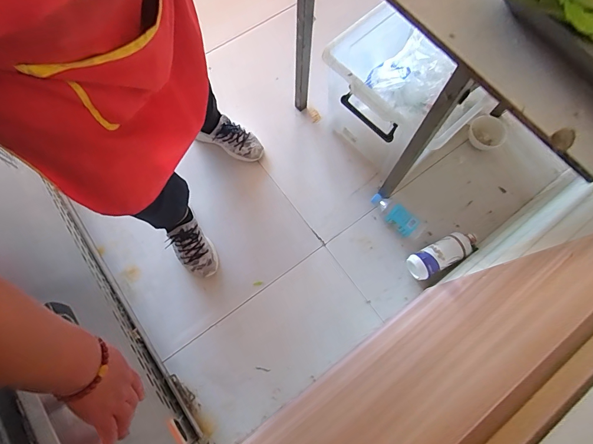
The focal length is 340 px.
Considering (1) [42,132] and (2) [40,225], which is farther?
(2) [40,225]

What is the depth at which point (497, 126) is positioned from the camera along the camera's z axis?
1.124 m

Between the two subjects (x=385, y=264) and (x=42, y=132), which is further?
(x=385, y=264)

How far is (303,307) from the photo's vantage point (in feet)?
3.281

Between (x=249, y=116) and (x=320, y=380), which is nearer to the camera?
(x=320, y=380)

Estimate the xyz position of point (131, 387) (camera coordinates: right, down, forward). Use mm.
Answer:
(-241, 241, 493)

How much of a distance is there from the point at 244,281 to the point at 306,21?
733mm

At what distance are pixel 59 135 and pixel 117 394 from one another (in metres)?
0.362

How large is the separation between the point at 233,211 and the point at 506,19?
84.6cm

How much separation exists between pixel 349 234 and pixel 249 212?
0.328m

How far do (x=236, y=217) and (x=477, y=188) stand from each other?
2.627 feet

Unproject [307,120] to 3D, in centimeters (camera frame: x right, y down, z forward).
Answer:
(4.1, -36.1, 120.2)

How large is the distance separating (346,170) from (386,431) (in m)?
0.753

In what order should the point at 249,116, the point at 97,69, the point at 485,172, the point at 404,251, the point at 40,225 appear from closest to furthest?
the point at 97,69 → the point at 40,225 → the point at 404,251 → the point at 485,172 → the point at 249,116

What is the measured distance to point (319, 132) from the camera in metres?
1.184

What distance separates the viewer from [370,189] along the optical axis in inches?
42.96

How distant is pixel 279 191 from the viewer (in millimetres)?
1108

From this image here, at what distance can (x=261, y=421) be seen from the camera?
35.31 inches

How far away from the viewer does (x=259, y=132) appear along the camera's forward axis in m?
1.241

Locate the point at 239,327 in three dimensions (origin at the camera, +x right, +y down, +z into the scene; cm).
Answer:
(-16.8, 30.8, 98.9)

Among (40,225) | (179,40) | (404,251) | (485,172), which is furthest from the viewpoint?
(485,172)

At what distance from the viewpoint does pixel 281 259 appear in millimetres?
1047

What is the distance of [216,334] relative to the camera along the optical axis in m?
0.979
